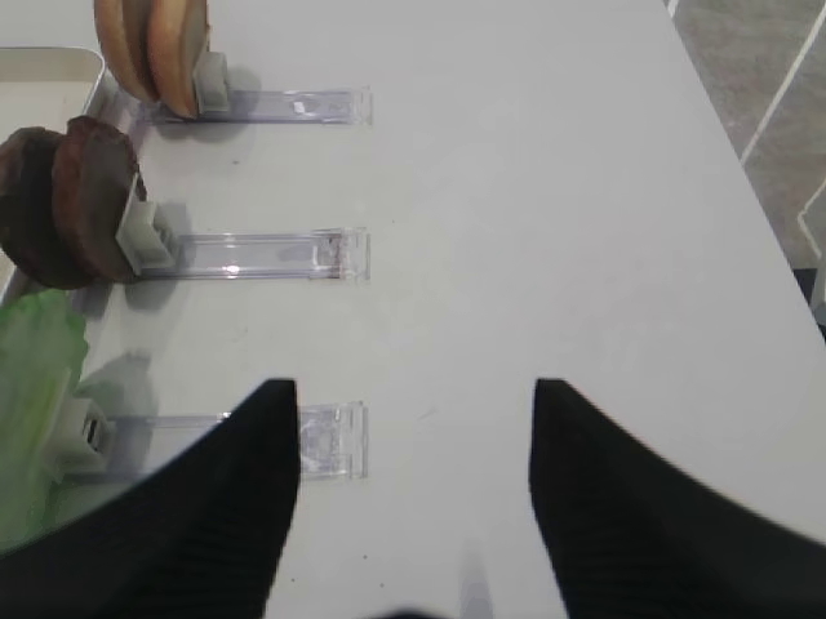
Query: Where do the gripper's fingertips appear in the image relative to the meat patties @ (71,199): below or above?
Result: The gripper's fingertips appear below the meat patties @ (71,199) in the image.
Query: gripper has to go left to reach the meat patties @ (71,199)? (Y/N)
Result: Y.
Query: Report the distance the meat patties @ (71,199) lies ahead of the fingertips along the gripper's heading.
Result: The forward offset of the meat patties @ (71,199) from the gripper's fingertips along the approach axis is 15.9cm.
